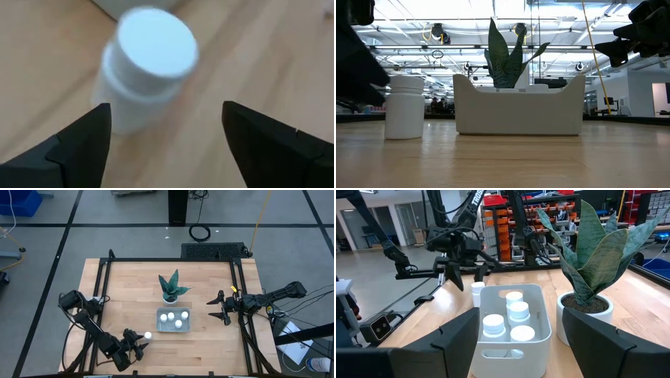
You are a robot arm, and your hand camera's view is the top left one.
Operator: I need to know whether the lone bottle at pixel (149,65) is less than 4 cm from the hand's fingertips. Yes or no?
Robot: yes
